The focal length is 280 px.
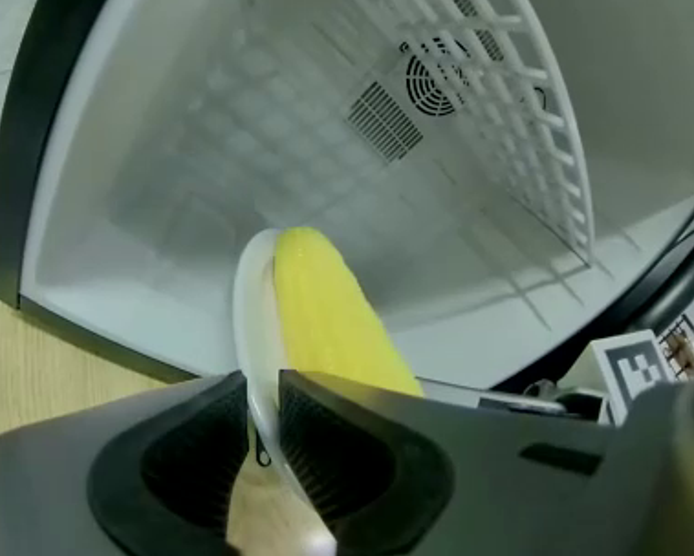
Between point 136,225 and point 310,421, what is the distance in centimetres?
20.0

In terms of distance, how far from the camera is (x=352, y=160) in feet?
0.973

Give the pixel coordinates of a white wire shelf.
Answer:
[475, 28]

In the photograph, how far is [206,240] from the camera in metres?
0.244

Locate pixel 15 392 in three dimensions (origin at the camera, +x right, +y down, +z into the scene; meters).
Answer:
(-0.197, 0.086, 0.090)

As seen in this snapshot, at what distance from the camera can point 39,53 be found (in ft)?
0.103

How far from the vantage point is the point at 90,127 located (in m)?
0.065

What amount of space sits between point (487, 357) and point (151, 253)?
337mm

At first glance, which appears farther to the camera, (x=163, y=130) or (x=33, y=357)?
(x=163, y=130)

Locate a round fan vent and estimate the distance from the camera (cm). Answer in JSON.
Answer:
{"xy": [423, 86], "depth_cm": 24.4}

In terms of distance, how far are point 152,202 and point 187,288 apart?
0.299 ft

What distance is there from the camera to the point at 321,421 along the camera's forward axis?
0.276 feet

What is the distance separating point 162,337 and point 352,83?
28.1 centimetres

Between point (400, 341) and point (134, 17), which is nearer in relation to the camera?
point (134, 17)

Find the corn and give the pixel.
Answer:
(330, 320)

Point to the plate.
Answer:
(251, 306)

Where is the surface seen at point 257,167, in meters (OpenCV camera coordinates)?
(-0.091, -0.118, 0.268)

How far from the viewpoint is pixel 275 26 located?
178 mm

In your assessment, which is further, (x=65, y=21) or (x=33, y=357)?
(x=33, y=357)

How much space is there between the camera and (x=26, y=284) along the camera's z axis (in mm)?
88

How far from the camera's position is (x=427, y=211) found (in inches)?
14.55
